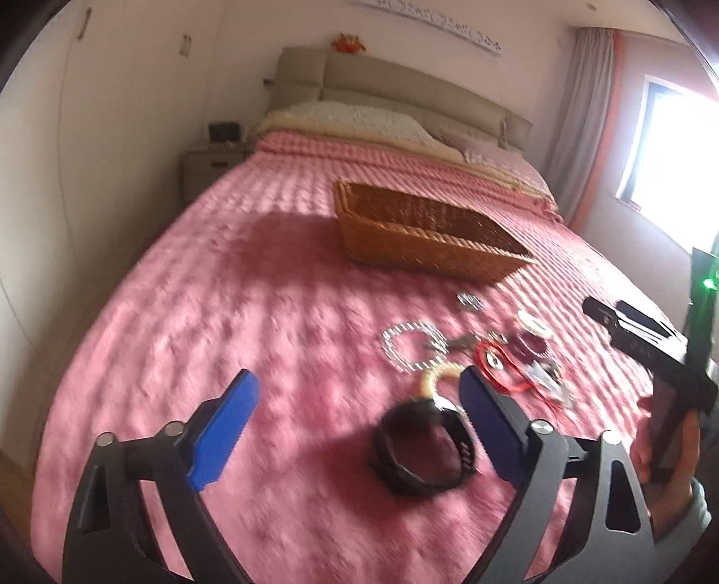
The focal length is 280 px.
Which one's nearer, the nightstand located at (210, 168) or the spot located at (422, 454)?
the spot located at (422, 454)
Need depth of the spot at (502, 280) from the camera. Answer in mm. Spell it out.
three hundred fifty-six millimetres
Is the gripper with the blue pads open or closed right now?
It's open.
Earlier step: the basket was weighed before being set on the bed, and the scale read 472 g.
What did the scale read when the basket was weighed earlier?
472 g
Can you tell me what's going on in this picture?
A gripper with blue pads is held over a bed with a pink cover, where a brown basket sits near a scattered group of bracelets and other small accessories.
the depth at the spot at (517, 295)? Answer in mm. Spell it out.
three hundred sixty-two millimetres
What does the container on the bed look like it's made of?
It seems to be made of woven wicker.
